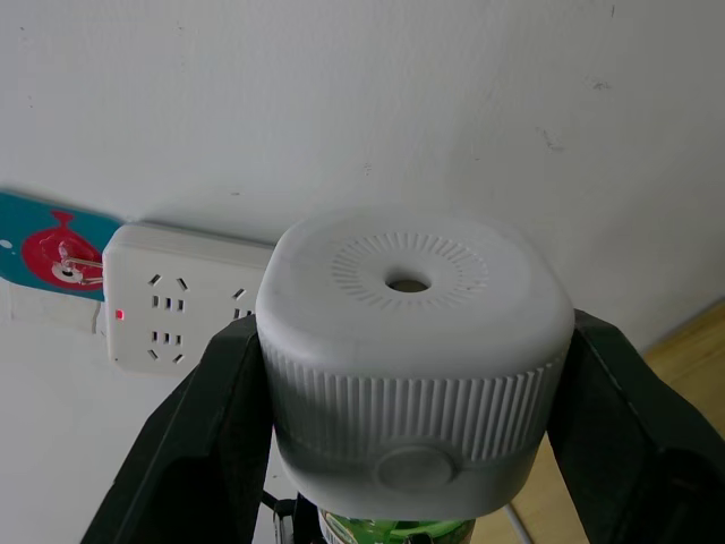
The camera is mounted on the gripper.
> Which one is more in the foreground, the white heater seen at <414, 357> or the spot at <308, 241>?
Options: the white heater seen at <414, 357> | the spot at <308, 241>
the white heater seen at <414, 357>
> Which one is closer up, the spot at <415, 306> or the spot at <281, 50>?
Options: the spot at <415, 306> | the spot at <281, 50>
the spot at <415, 306>
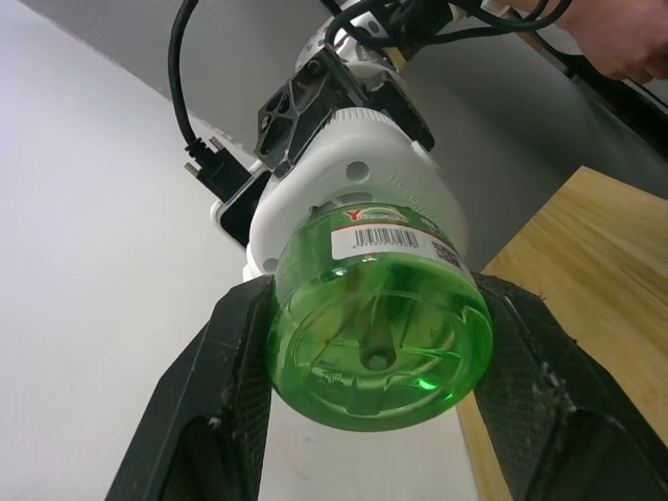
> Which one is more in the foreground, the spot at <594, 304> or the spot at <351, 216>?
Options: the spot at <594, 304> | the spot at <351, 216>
the spot at <351, 216>
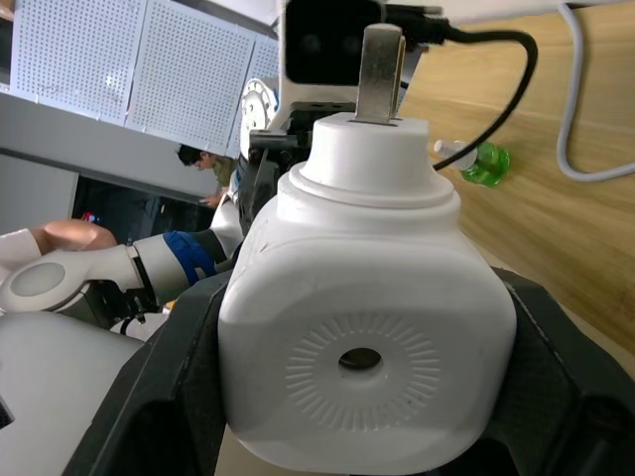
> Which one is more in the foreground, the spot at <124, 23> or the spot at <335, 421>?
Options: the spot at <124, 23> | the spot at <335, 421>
the spot at <335, 421>
